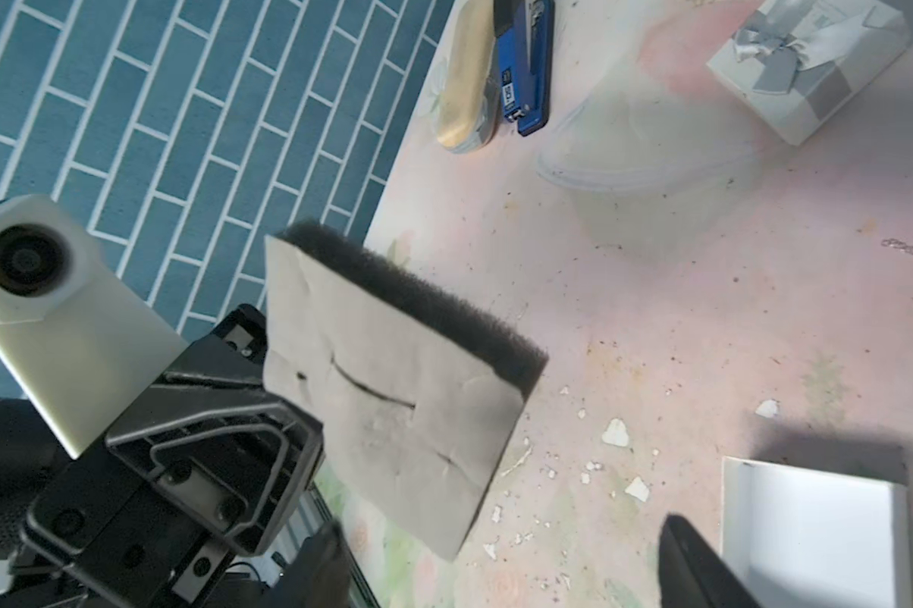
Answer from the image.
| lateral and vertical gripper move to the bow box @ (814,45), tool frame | Right by 18.3 centimeters, up by 5.3 centimeters. |
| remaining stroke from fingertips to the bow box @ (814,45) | 24.9 centimeters. |
